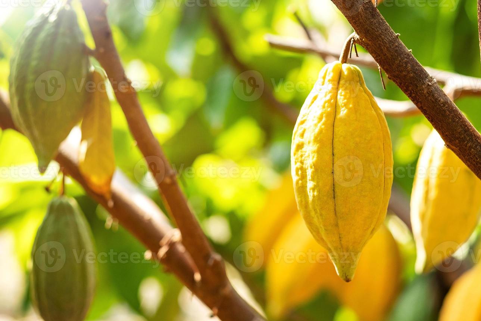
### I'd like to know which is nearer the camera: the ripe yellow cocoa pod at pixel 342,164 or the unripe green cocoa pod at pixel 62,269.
ripe yellow cocoa pod

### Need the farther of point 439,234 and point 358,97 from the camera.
point 439,234

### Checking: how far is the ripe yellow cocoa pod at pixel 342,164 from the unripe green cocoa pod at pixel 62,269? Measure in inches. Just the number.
13.0

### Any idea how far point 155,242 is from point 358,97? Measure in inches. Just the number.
12.5

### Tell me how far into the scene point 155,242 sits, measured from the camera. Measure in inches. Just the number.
32.5

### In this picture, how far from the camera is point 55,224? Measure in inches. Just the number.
30.9

